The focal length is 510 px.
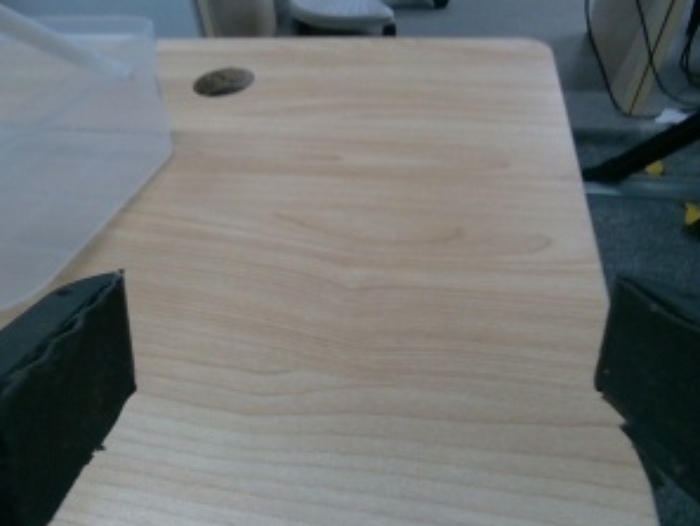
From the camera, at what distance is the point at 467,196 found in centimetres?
29.0

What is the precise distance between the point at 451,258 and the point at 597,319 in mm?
69

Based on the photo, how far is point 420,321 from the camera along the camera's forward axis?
231mm

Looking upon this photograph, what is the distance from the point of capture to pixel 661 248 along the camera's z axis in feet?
3.016

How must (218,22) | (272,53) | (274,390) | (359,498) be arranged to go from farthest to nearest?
(218,22) > (272,53) > (274,390) > (359,498)

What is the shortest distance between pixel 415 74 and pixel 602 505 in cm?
31.8

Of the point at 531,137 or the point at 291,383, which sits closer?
the point at 291,383

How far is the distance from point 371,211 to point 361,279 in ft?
0.168

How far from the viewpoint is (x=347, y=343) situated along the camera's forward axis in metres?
0.225

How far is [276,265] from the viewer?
0.260 m

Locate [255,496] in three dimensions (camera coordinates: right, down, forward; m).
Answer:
(-0.034, 0.083, 0.180)

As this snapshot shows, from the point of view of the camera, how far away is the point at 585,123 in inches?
42.45

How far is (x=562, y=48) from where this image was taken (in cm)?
134.5

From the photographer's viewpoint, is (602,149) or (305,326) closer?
(305,326)

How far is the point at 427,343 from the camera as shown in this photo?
22.3cm

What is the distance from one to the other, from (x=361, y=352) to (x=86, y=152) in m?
0.172

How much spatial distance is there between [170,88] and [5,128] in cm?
21.6

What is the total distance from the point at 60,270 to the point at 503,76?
323 mm

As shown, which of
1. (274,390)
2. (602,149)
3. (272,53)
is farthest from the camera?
(602,149)

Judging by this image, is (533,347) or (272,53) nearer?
(533,347)

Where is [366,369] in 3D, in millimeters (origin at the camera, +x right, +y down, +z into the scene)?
(6, 44, 215)

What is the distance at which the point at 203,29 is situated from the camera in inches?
45.56

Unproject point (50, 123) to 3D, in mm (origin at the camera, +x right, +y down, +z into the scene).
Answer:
(-140, -65, 229)
